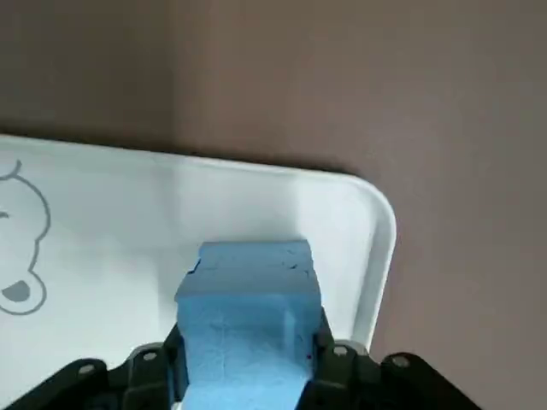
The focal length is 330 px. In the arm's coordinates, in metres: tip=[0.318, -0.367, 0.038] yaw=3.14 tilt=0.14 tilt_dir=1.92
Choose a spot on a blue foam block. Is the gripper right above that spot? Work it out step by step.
Blue foam block: at (250, 295)
Where the gripper would land: (256, 322)
Error right in the image ≈ -0.001 m
Error up in the image ≈ 0.027 m
Image right, in the arm's axes = (cos(yaw), sin(yaw)) = (cos(3.14), sin(3.14)) = (-1.000, 0.002)
Image up, in the arm's axes = (-sin(yaw), cos(yaw)) = (-0.002, -1.000)
Move = error right × image right + error up × image up = -0.001 × (-1.000, 0.002) + 0.027 × (-0.002, -1.000) = (0.001, -0.027) m
New position = tip + move = (0.318, -0.367) + (0.001, -0.027) = (0.319, -0.394) m
Length of the move = √(0.001² + (-0.027)²) = 0.027 m
Lined up (within 0.02 m)? 0.027 ≥ 0.02, so no
